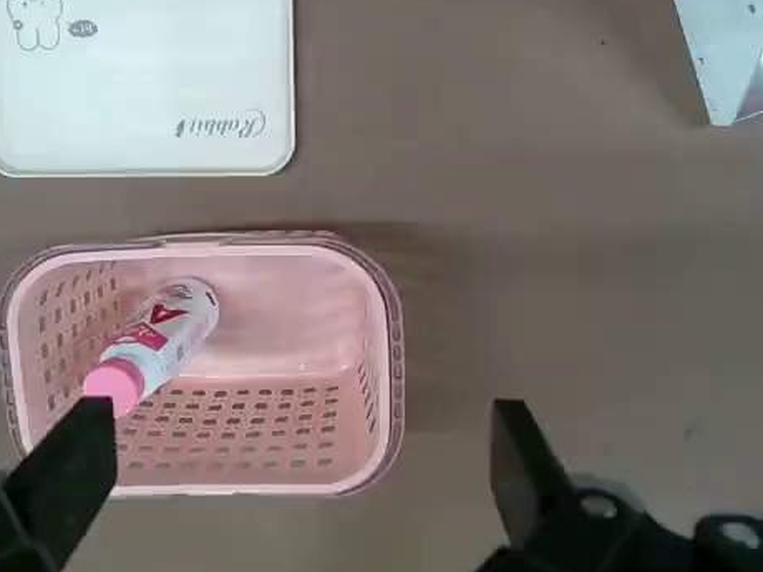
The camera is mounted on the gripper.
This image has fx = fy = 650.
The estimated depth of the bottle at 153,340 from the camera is 19 inches.
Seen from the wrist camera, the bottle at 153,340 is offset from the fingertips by 6 inches left.
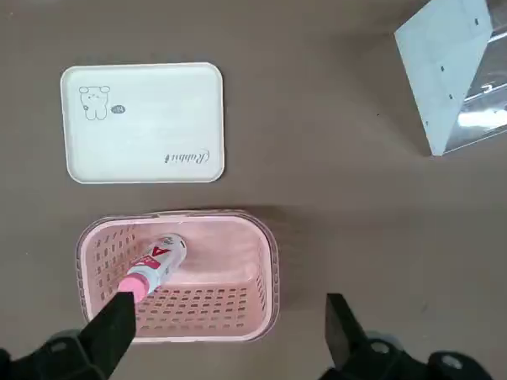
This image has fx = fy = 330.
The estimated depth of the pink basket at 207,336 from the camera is 20 inches.
